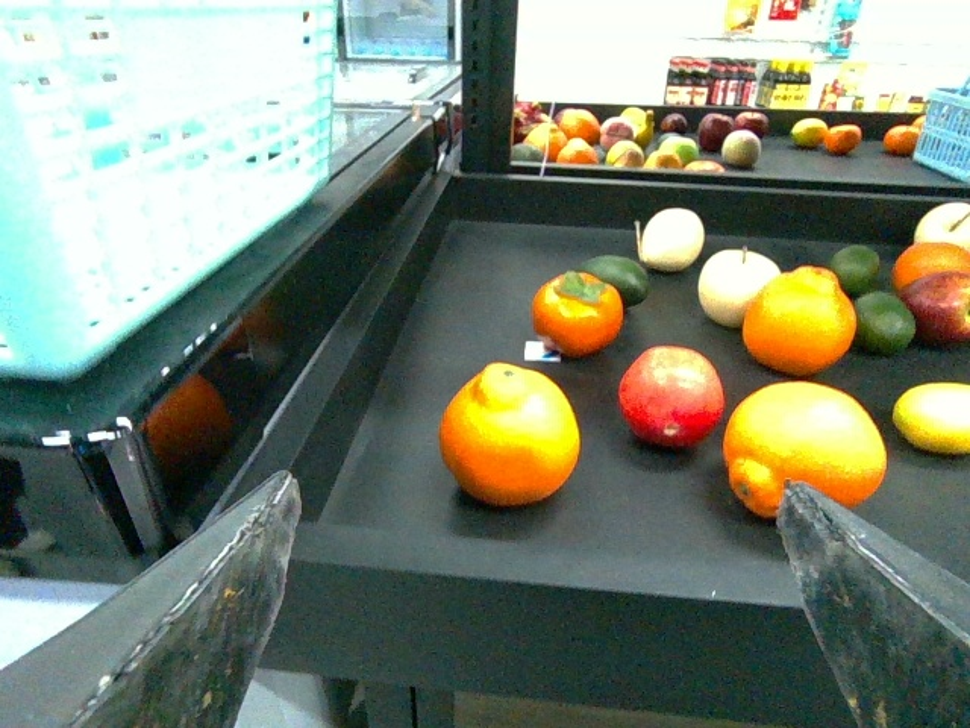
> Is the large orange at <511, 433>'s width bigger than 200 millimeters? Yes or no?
no
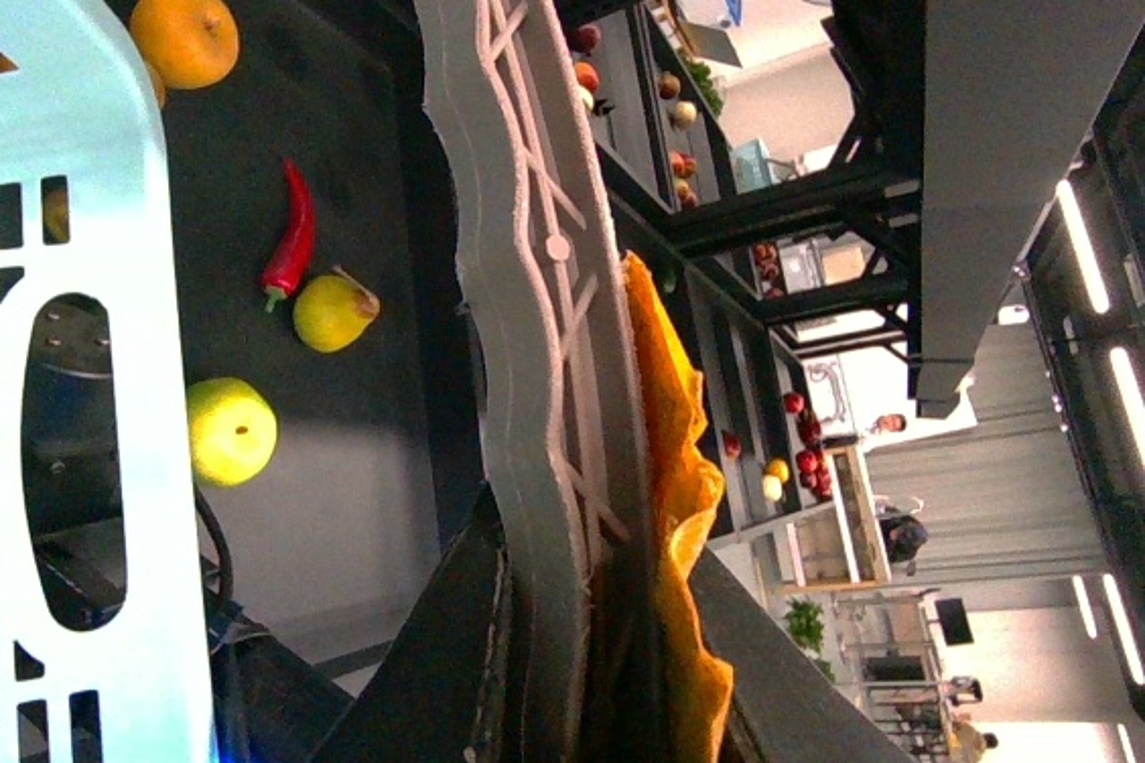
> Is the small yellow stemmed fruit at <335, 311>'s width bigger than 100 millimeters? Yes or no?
no
